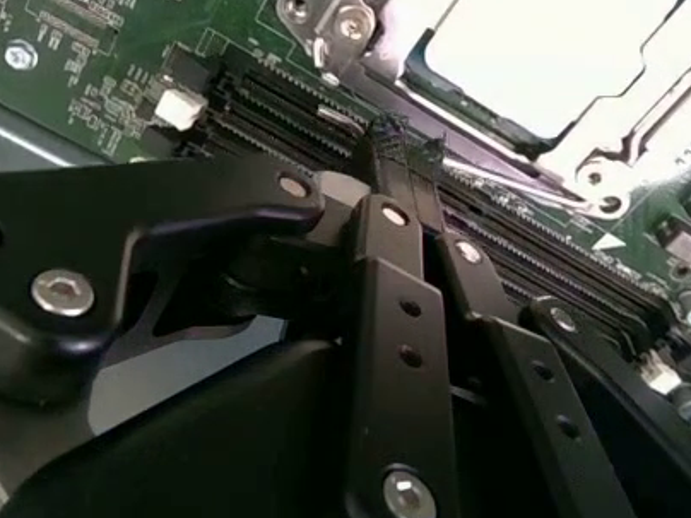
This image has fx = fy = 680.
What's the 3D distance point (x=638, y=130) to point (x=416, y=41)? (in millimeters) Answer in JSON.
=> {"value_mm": 58}
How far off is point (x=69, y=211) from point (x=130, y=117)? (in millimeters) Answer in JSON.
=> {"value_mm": 95}
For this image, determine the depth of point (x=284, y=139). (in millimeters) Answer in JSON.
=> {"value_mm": 169}
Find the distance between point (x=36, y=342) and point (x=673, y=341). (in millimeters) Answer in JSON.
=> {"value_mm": 168}
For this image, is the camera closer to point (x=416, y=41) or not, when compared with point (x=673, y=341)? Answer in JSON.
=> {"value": true}
